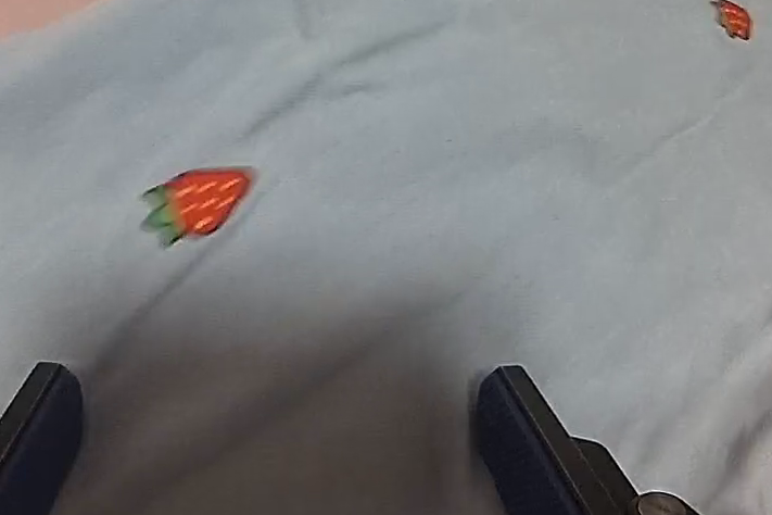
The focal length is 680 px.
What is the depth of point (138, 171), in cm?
13.7
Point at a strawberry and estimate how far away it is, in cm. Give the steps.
Pixel: (192, 203)
Edges: (149, 215), (248, 189)
Size in the image = √((248 − 149)² + (215 − 189)²) = 102 px
True size ≈ 2.0 cm
Depth = focal length × true size ÷ size in the image = 680 × 2.0 ÷ 102 = 13.3 cm
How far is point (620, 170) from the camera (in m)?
0.14
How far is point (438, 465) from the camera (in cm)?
11.3
